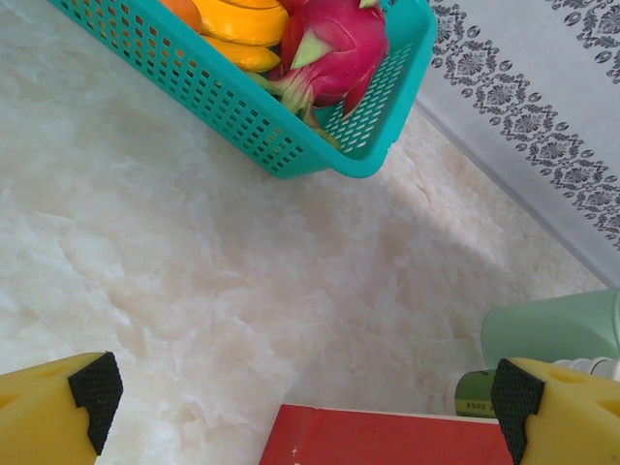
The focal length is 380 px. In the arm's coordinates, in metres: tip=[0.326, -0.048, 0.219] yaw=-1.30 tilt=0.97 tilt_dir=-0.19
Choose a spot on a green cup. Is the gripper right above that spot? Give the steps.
Green cup: pixel (572, 326)
Where the gripper would land: (141, 379)
Gap right in the image ~ 0.365 m
Gap up in the image ~ 0.050 m
Image right, in the arm's axes = (cos(yaw), sin(yaw)) = (cos(-1.30), sin(-1.30)) = (0.267, -0.964)
Image up, in the arm's axes = (-sin(yaw), cos(yaw)) = (0.964, 0.267)
Move = gap right * image right + gap up * image up = 0.365 * (0.267, -0.964) + 0.050 * (0.964, 0.267) = (0.146, -0.339) m
Goal = tip + move = (0.326, -0.048) + (0.146, -0.339) = (0.472, -0.387) m
Length of the move = sqrt(0.146**2 + (-0.339)**2) = 0.369 m
Lined up (within 0.02 m)? 0.369 >= 0.02, so no
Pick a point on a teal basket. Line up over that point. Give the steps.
Teal basket: pixel (145, 34)
Where the gripper would land: (141, 379)
Gap right in the image ~ -0.045 m
Gap up in the image ~ 0.223 m
Image right, in the arm's axes = (cos(yaw), sin(yaw)) = (cos(-1.30), sin(-1.30)) = (0.267, -0.964)
Image up, in the arm's axes = (-sin(yaw), cos(yaw)) = (0.964, 0.267)
Move = gap right * image right + gap up * image up = -0.045 * (0.267, -0.964) + 0.223 * (0.964, 0.267) = (0.203, 0.103) m
Goal = tip + move = (0.326, -0.048) + (0.203, 0.103) = (0.529, 0.055) m
Length of the move = sqrt(0.203**2 + 0.103**2) = 0.228 m
Lined up before the move (within 0.02 m)? 0.228 >= 0.02, so no
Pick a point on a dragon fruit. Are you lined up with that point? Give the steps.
Dragon fruit: pixel (334, 46)
Where the gripper would land: (141, 379)
Gap right in the image ~ 0.094 m
Gap up in the image ~ 0.263 m
Image right, in the arm's axes = (cos(yaw), sin(yaw)) = (cos(-1.30), sin(-1.30)) = (0.267, -0.964)
Image up, in the arm's axes = (-sin(yaw), cos(yaw)) = (0.964, 0.267)
Move = gap right * image right + gap up * image up = 0.094 * (0.267, -0.964) + 0.263 * (0.964, 0.267) = (0.279, -0.020) m
Goal = tip + move = (0.326, -0.048) + (0.279, -0.020) = (0.605, -0.068) m
Length of the move = sqrt(0.279**2 + (-0.020)**2) = 0.280 m
Lined up (within 0.02 m)? 0.280 >= 0.02, so no
